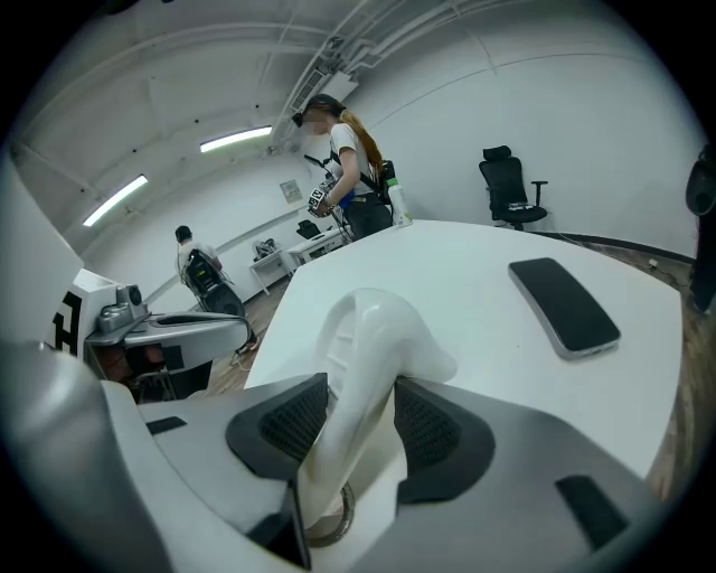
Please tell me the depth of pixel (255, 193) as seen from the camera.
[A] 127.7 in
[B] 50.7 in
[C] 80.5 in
A

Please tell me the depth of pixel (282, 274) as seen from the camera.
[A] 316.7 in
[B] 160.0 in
B

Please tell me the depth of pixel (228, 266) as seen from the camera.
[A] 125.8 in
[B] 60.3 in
A

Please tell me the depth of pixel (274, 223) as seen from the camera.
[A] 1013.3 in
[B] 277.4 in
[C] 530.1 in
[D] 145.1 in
D

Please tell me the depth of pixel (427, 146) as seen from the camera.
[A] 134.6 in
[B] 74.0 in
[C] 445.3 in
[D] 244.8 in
B

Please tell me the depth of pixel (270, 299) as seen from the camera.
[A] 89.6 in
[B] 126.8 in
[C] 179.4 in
B

